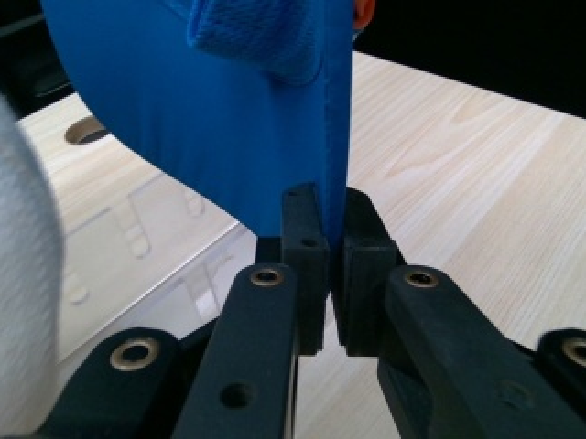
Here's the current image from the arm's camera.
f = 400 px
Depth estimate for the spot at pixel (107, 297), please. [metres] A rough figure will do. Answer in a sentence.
The spot at pixel (107, 297) lies at roughly 0.21 metres from the camera.
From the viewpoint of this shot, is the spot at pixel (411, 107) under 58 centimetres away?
Yes.
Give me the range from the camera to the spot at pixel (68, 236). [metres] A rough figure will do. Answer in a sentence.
From where the picture was taken, the spot at pixel (68, 236) is about 0.18 metres away.
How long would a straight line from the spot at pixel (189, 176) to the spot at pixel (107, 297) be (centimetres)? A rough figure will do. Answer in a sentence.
The estimated distance from the spot at pixel (107, 297) to the spot at pixel (189, 176) is 9 centimetres.
